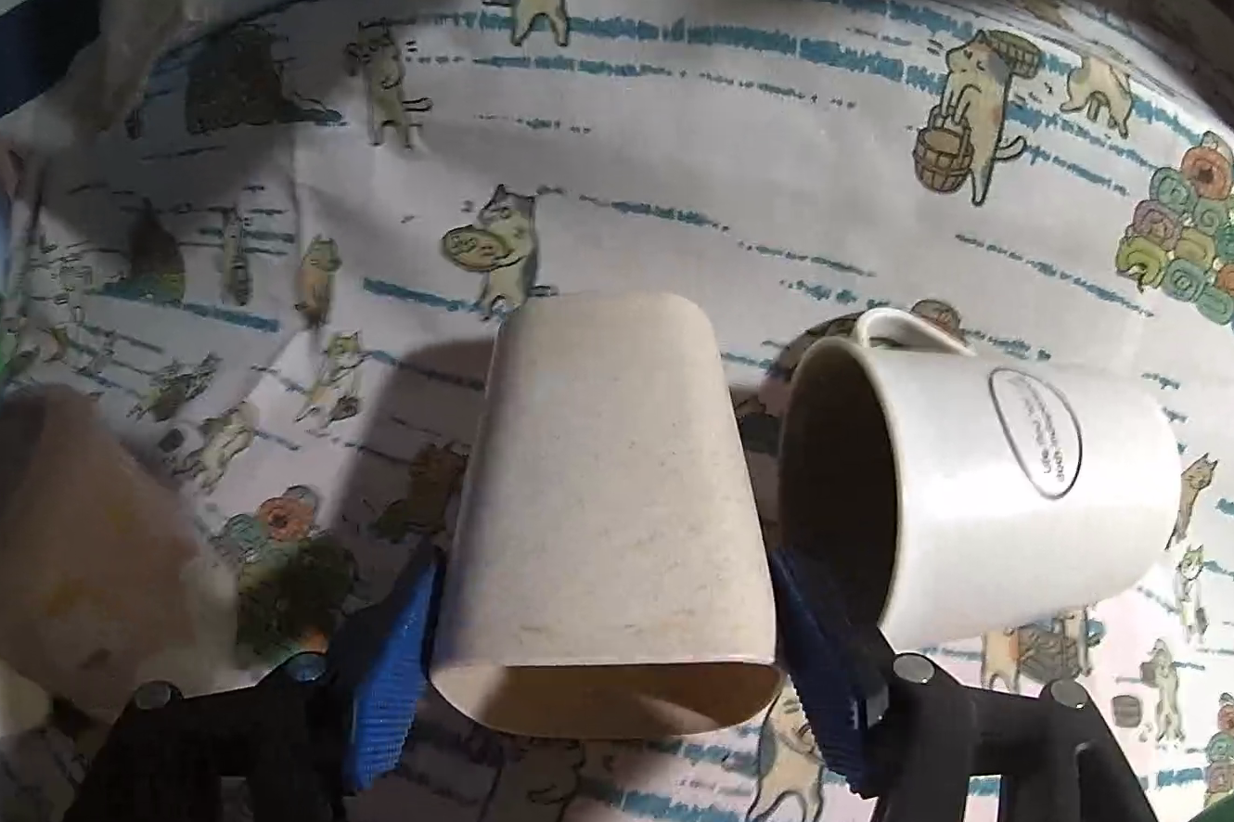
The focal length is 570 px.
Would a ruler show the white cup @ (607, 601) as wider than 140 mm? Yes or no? No
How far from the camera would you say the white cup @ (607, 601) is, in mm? ~90 mm
